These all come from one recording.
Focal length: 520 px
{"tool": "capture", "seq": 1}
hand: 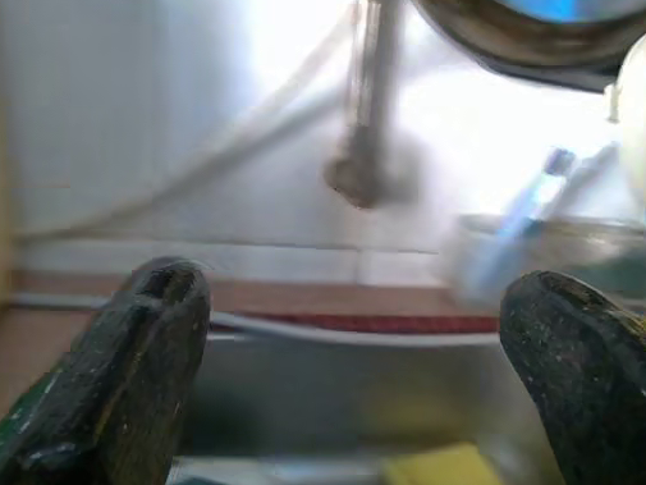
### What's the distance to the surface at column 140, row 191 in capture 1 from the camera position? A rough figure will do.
I'd say 45 cm.

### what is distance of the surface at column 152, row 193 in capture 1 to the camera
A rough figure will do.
Around 45 cm.

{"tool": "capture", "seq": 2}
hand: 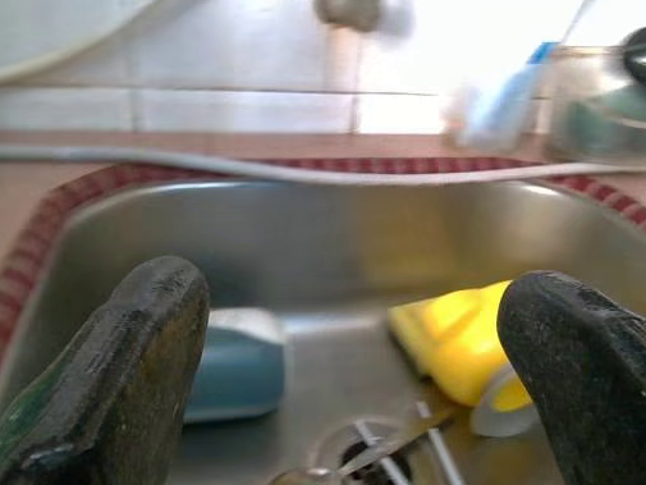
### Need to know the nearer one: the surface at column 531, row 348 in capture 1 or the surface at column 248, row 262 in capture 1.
The surface at column 531, row 348 in capture 1 is closest.

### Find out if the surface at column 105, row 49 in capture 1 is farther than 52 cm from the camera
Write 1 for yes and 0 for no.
0

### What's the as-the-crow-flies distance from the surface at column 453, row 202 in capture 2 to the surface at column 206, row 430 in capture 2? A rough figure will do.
I'd say 26 cm.

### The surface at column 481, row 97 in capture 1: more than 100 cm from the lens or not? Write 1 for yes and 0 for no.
0

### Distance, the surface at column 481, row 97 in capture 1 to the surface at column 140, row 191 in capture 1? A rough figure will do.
It's about 32 cm.

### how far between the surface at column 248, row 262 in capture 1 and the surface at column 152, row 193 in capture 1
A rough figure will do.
Approximately 11 cm.

